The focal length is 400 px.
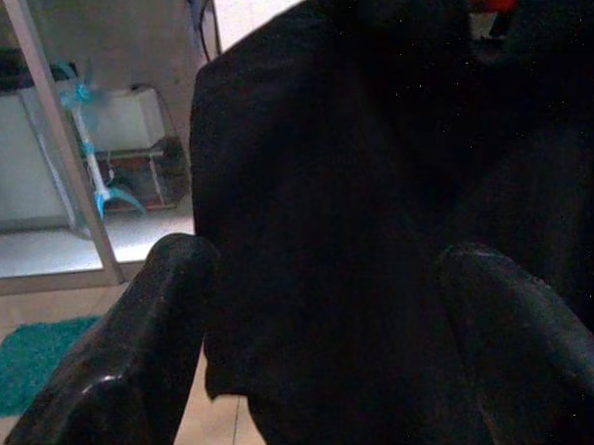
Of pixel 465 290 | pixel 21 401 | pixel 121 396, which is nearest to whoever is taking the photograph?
pixel 121 396

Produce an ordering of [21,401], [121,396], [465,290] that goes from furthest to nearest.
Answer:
[21,401], [465,290], [121,396]

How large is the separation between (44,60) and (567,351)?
49.31 inches

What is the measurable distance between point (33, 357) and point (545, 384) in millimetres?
1200

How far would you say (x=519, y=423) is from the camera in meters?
0.067

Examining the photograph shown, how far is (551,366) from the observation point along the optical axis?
0.199 ft

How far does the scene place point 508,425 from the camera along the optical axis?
0.070m

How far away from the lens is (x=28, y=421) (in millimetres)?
54

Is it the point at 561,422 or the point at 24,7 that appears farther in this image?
the point at 24,7

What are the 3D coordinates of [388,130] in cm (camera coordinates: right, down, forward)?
(4.4, -4.4, 19.1)

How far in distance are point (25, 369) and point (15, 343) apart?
90 millimetres

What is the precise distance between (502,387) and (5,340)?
1272 millimetres

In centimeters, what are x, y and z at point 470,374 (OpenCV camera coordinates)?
(3.7, 3.2, 8.4)

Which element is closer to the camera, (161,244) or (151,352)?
(151,352)

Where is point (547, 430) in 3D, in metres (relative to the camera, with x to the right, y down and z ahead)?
(0.039, 0.032, 0.061)

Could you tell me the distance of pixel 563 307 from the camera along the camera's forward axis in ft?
0.224

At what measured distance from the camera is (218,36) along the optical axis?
70.0 cm

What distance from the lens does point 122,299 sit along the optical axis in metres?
0.071

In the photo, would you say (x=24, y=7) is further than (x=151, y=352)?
Yes

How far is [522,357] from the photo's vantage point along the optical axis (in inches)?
2.65

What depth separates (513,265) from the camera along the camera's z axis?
0.081m
